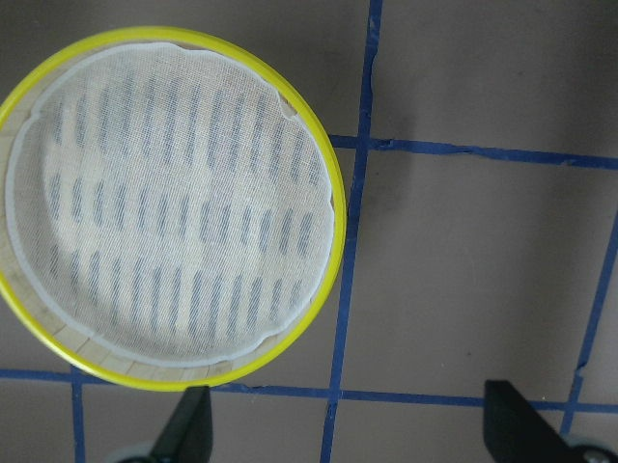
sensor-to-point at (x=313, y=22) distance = 34.8 centimetres
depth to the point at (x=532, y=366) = 42.8 centimetres
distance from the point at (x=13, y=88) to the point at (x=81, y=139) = 11.4 centimetres
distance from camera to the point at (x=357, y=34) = 35.1 centimetres
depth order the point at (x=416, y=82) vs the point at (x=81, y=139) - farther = The point at (x=416, y=82)
